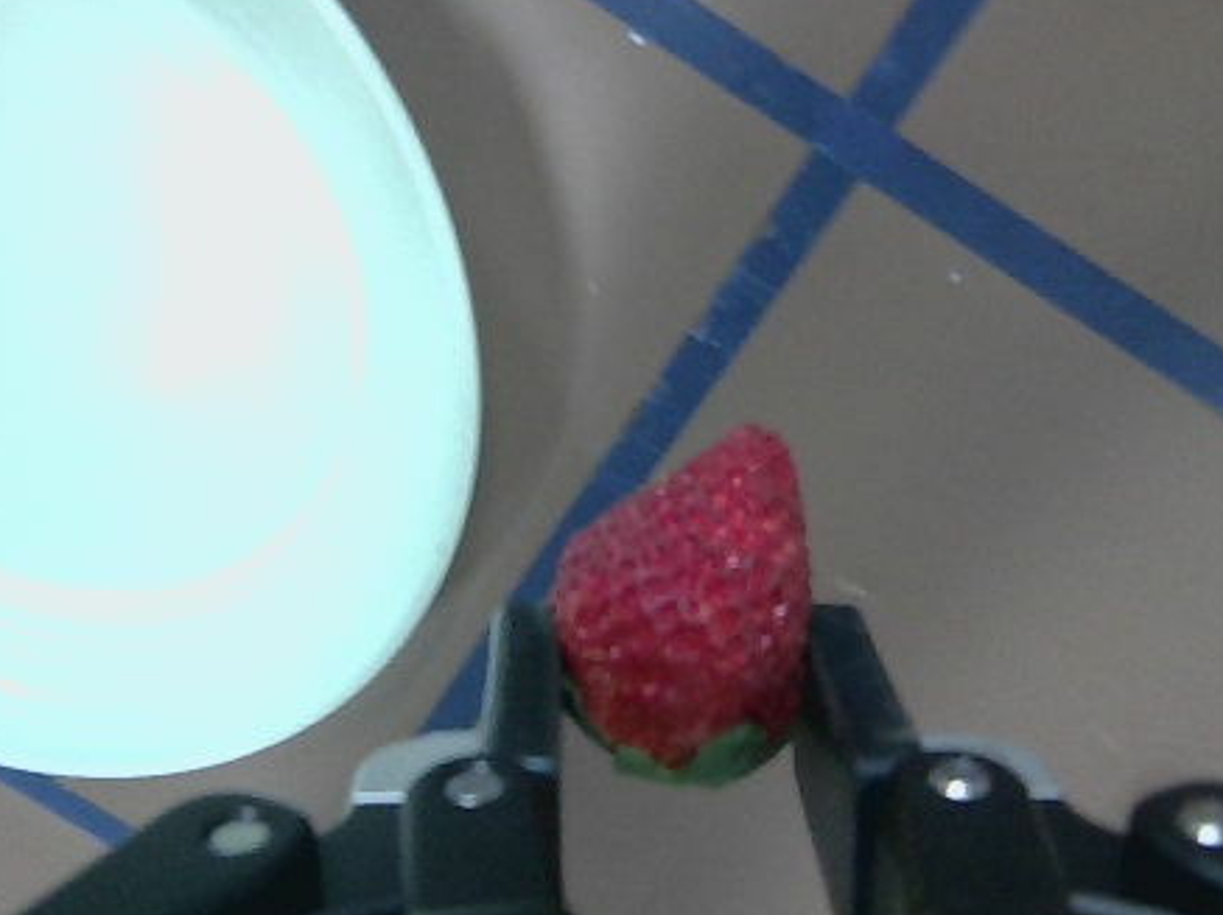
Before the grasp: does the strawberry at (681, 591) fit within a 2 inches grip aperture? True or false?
true
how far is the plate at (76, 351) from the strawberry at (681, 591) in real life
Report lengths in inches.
6.6 inches
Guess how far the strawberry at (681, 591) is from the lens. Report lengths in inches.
5.3 inches
